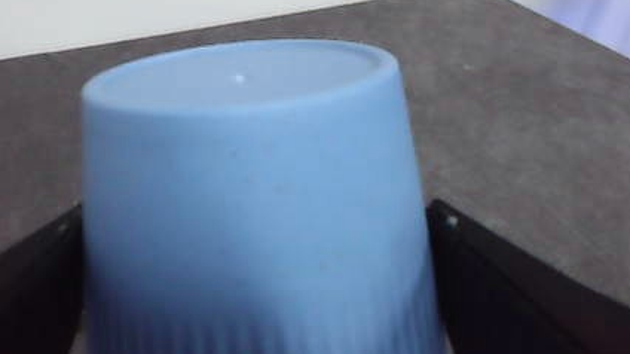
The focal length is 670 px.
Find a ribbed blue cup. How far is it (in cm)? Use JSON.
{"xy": [263, 302], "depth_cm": 9.6}
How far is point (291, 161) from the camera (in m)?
0.097
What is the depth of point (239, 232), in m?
0.096
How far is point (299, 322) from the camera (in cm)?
9.7
